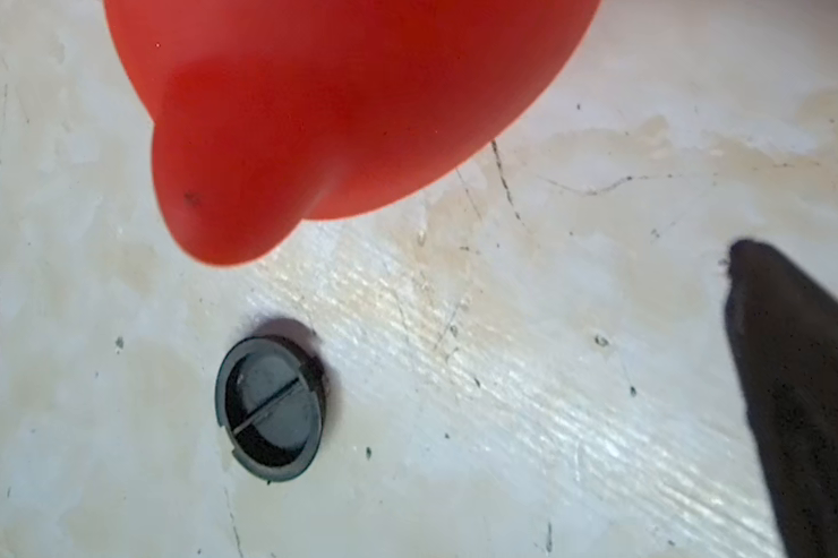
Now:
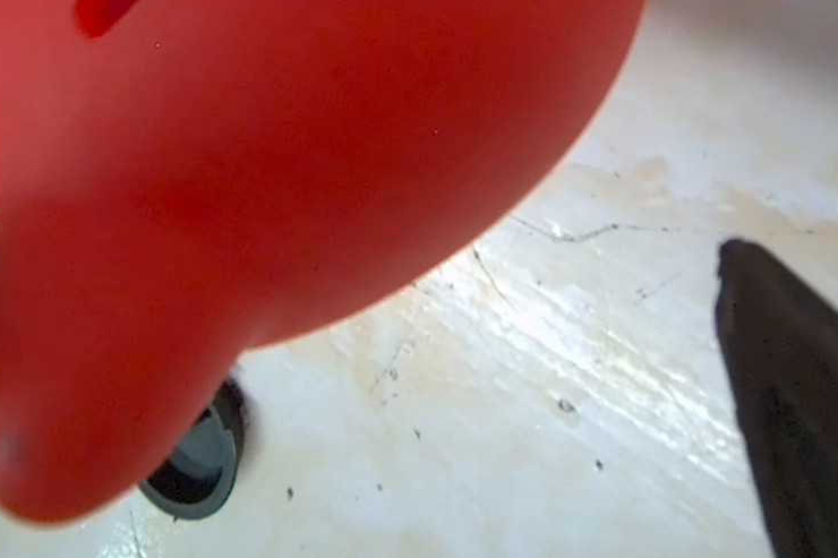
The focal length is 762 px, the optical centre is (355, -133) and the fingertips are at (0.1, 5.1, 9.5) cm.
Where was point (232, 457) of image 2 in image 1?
[317, 423]
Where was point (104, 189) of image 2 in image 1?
[248, 51]
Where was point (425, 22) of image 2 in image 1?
out of view
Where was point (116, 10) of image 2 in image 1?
out of view
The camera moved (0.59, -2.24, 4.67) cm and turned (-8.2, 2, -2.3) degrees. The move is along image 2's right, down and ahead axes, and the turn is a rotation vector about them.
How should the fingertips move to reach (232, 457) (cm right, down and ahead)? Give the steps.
Match in image 1: (317, 423)
Lens distortion: small
With the camera's turn undone = (317, 423) rotated by (8.2, -2, 2.3) degrees = (276, 270)
Disparity in y = 270 − 457 = -187 px
Pixels from centre = 270 − (-133) = 403 px
Depth = (focal length × move down − pixels from centre × move ahead) / disparity = (762 × (-2.24) − 403 × 4.67) / (-187) = (-1706.88 − 1882.01) / (-187) = -3588.89 / (-187) = 19.2 cm
Right of the camera ≈ -3.1 cm
Down from the camera ≈ 13.9 cm
From the fingertips = (right, down, depth) − fingertips = (-3.1, 13.9, 19.2) − (0.1, 5.1, 9.5) = (-3.2, 8.8, 9.7) cm
Between the fingers? no
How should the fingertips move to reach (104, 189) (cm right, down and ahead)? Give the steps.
Match in image 1: (248, 51)
Lens distortion: small
With the camera's turn undone = (248, 51) rotated by (8.2, -2, 2.3) degrees = (219, -65)
Disparity in y = -65 − 189 = -254 px
Pixels from centre = -65 − (-133) = 68 px
Depth = (focal length × move down − pixels from centre × move ahead) / disparity = (762 × (-2.24) − 68 × 4.67) / (-254) = (-1706.88 − 317.56) / (-254) = -2024.44 / (-254) = 8.0 cm
Right of the camera ≈ -2.6 cm
Down from the camera ≈ 3.2 cm
From the fingertips = (right, down, depth) − fingertips = (-2.6, 3.2, 8.0) − (0.1, 5.1, 9.5) = (-2.7, -1.9, -1.5) cm
Between the fingers? no
